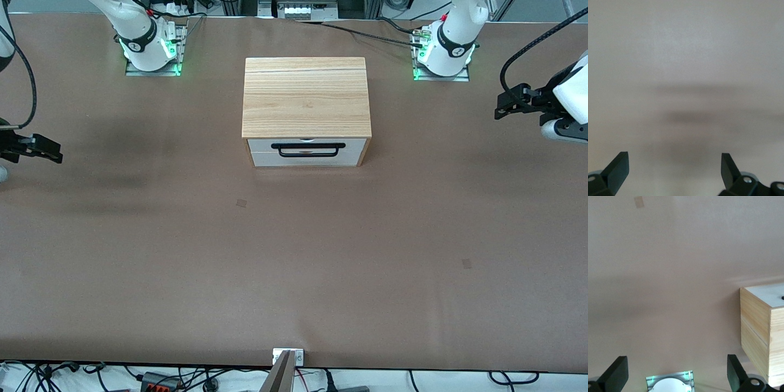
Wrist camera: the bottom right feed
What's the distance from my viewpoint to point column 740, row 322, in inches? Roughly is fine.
26 in
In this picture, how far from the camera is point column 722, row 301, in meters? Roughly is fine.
0.62 m
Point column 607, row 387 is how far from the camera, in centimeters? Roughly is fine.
12 cm
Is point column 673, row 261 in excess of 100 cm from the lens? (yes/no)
no
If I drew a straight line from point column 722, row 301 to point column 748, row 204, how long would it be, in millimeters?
328 mm
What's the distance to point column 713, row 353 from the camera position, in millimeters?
688 mm
